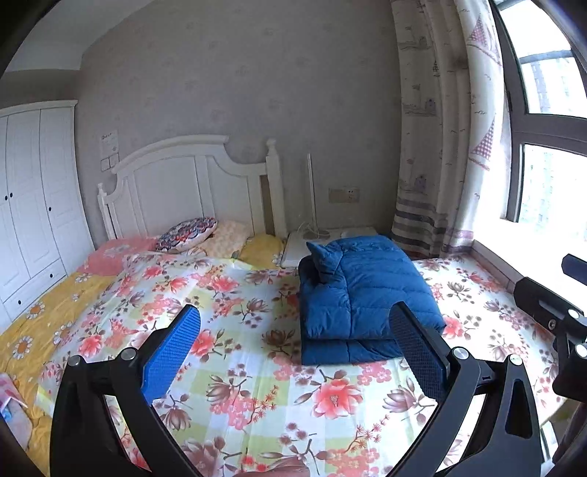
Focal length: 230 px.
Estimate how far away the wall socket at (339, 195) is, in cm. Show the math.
Real size ≈ 18.1 cm
Edges: (328, 195), (359, 195)
Size in pixels = 359 − 328 = 31 px
Depth = focal length × real size / size in pixels = 230 × 18.1 / 31 = 134.3 cm
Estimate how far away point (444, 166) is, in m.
0.693
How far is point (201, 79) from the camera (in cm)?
103.3
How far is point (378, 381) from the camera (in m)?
0.302
